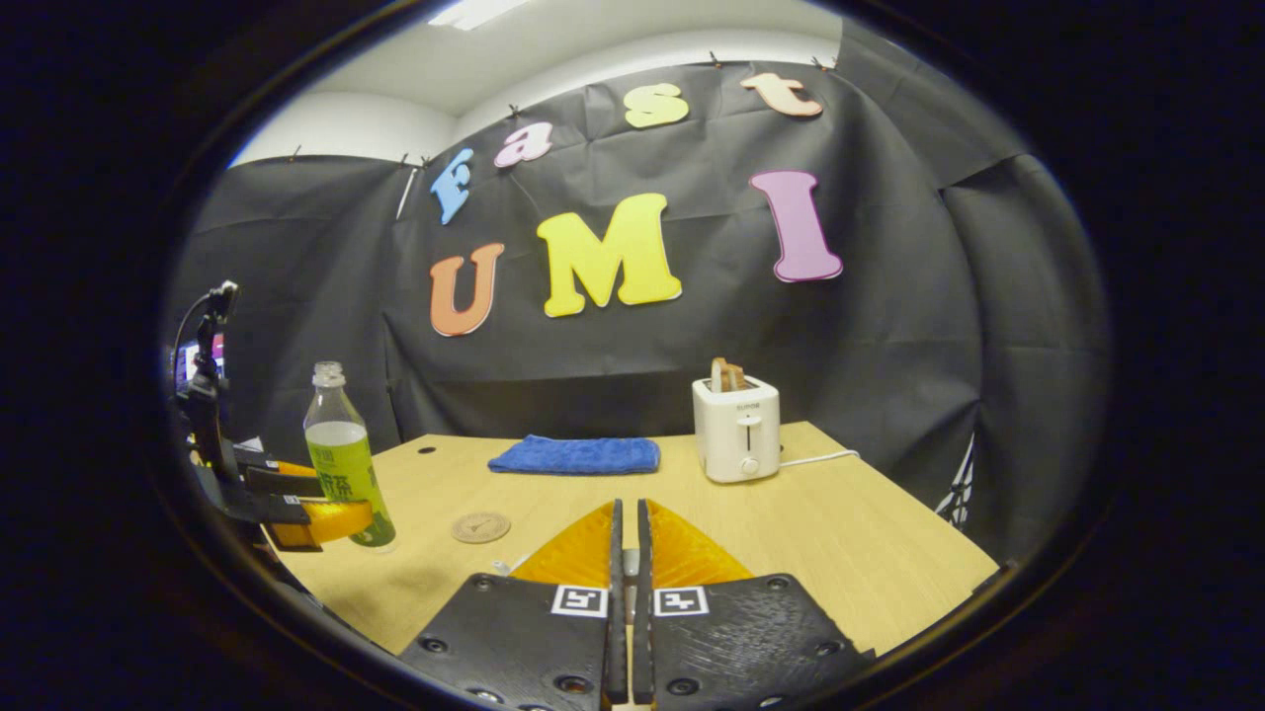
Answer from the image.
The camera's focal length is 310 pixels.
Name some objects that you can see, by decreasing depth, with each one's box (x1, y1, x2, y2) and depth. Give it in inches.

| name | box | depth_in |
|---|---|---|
| colorful letter sign | [430, 148, 473, 224] | 34.9 |
| colorful letter sign | [430, 243, 504, 337] | 34.1 |
| colorful letter sign | [494, 122, 552, 168] | 30.7 |
| colorful letter sign | [538, 194, 682, 317] | 27.6 |
| blue towel | [488, 434, 660, 475] | 24.6 |
| colorful letter sign | [749, 171, 843, 282] | 21.9 |
| white toaster | [692, 375, 781, 483] | 17.4 |
| round wooden coaster | [451, 512, 510, 543] | 14.3 |

